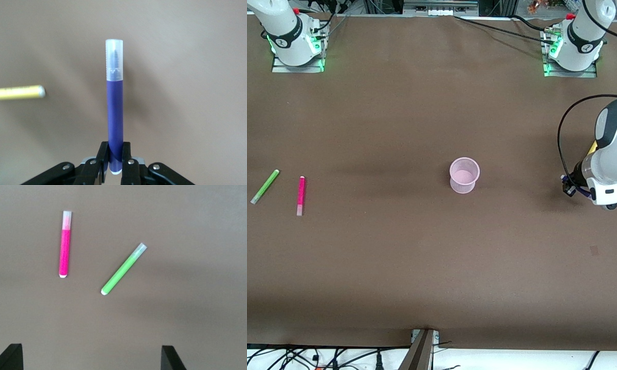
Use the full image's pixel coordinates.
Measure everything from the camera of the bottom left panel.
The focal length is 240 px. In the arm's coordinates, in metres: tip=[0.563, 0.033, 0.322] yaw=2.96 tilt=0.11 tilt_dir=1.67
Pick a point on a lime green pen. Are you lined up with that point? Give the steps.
Lime green pen: at (124, 269)
Going straight down, the gripper lands at: (97, 259)
Gap right in the image ~ 0.052 m
Gap up in the image ~ -0.019 m
Image right, in the arm's axes = (cos(yaw), sin(yaw)) = (cos(2.96), sin(2.96)) = (-0.984, 0.181)
Image up, in the arm's axes = (-sin(yaw), cos(yaw)) = (-0.181, -0.984)
Move = gap right * image right + gap up * image up = 0.052 * (-0.984, 0.181) + (-0.019) * (-0.181, -0.984) = (-0.048, 0.028) m
Target = tip + move = (0.563, 0.033) + (-0.048, 0.028) = (0.515, 0.061) m
Distance to move = sqrt((-0.048)**2 + 0.028**2) = 0.056 m
Lined up (within 0.02 m)? 0.056 >= 0.02, so no
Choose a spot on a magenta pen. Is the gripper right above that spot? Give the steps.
Magenta pen: at (65, 245)
Going straight down, the gripper lands at: (97, 259)
Gap right in the image ~ -0.063 m
Gap up in the image ~ 0.033 m
Image right, in the arm's axes = (cos(yaw), sin(yaw)) = (cos(2.96), sin(2.96)) = (-0.984, 0.181)
Image up, in the arm's axes = (-sin(yaw), cos(yaw)) = (-0.181, -0.984)
Move = gap right * image right + gap up * image up = -0.063 * (-0.984, 0.181) + 0.033 * (-0.181, -0.984) = (0.056, -0.044) m
Target = tip + move = (0.563, 0.033) + (0.056, -0.044) = (0.619, -0.011) m
Distance to move = sqrt(0.056**2 + (-0.044)**2) = 0.071 m
Lined up (within 0.02 m)? 0.071 >= 0.02, so no
